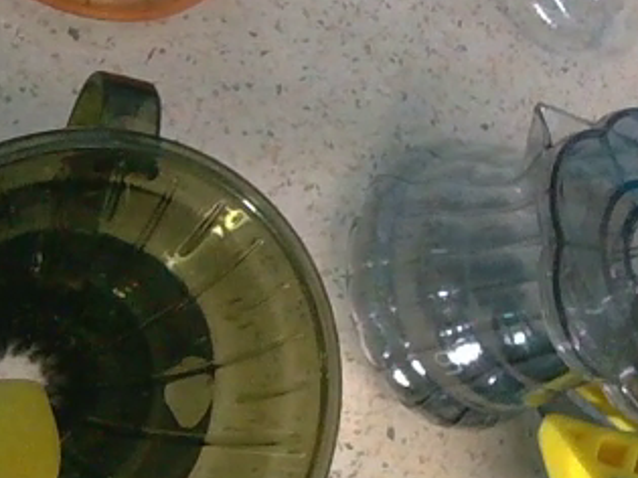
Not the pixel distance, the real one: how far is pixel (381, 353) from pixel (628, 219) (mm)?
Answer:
roughly 102 millimeters
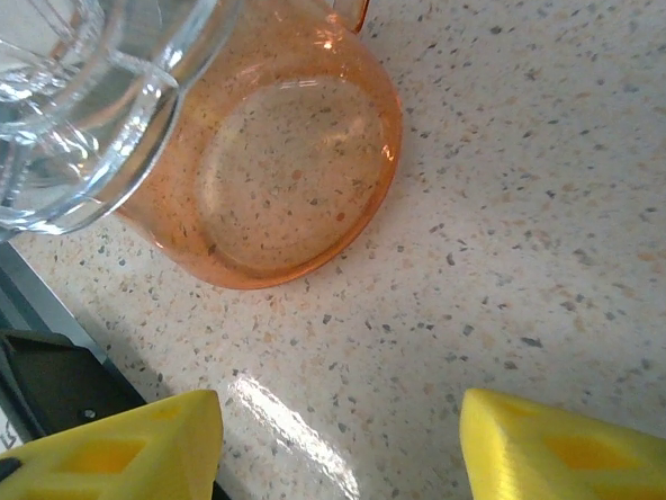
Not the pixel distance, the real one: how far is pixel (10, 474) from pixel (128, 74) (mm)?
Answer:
roughly 65 millimeters
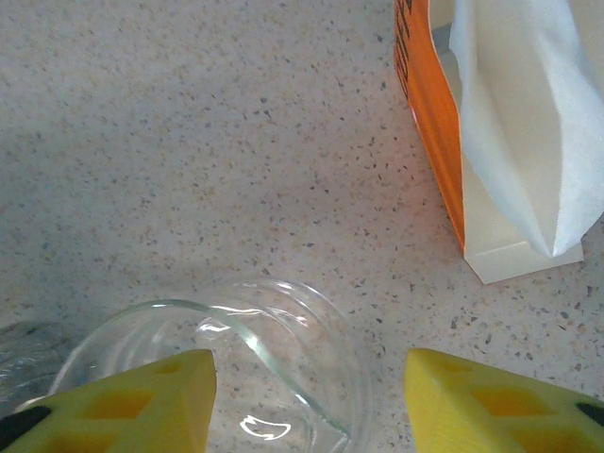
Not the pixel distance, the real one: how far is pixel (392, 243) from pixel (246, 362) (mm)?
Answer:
roughly 98 millimeters
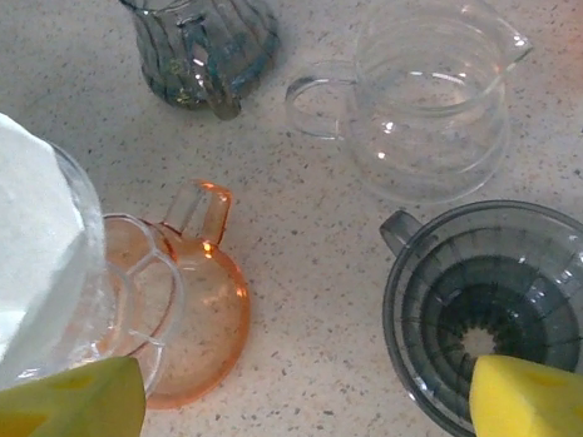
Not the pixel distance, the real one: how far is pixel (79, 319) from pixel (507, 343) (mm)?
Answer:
roughly 219 millimeters
